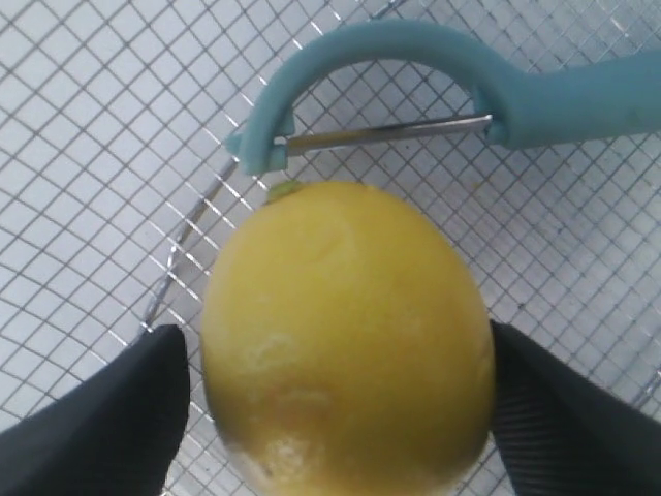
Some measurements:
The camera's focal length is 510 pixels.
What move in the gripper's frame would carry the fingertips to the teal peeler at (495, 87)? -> Right 37 millimeters, up 60 millimeters, forward 23 millimeters
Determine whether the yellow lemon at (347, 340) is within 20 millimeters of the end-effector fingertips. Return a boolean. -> False
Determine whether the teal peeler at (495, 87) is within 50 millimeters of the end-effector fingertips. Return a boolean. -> False
